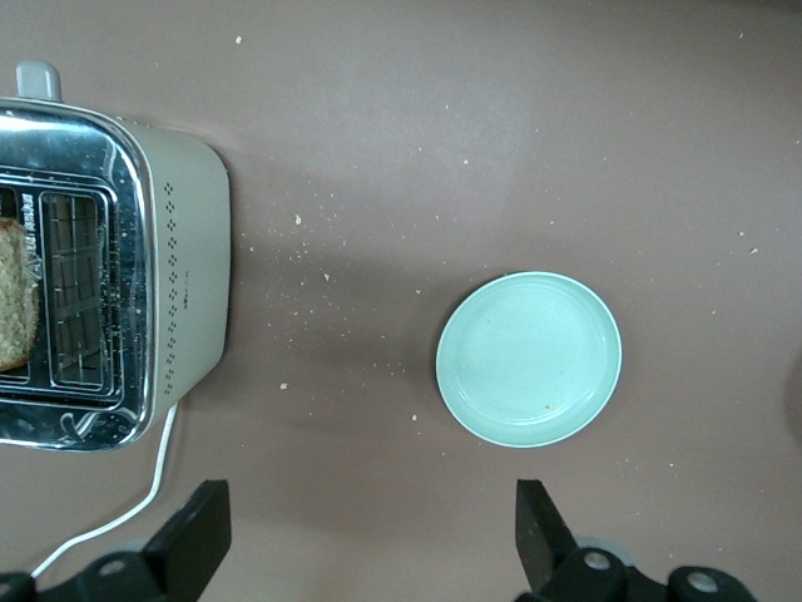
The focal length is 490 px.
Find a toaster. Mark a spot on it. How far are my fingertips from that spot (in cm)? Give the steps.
Where the fingertips would meet: pixel (374, 490), depth ≈ 16.4 cm
Toaster: pixel (115, 201), depth ≈ 31.7 cm
Forward = object depth - fingertip depth = 31.7 - 16.4 = 15.3 cm
Right of the fingertips ≈ -18.0 cm
Down from the fingertips ≈ -13.1 cm
Straight-line distance = √(forward² + right² + down²) = √(15.3² + (-18.0)² + (-13.1)²) = 27.0 cm
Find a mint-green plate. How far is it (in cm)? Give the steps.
Pixel: (530, 348)
Edge pixels: (436, 359), (620, 359)
Apparent size = 620 - 436 = 184 px
Real size ≈ 19.8 cm
Distance = focal length · real size / apparent size = 490 · 19.8 / 184 = 52.7 cm
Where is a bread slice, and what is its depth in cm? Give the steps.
Pixel: (18, 287)
Edge pixels: (18, 223), (18, 366)
Apparent size = 366 - 223 = 143 px
Real size ≈ 10.2 cm
Distance = focal length · real size / apparent size = 490 · 10.2 / 143 = 35.0 cm
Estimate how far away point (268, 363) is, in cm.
53.6
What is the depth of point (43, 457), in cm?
56.0
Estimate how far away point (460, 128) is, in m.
0.48
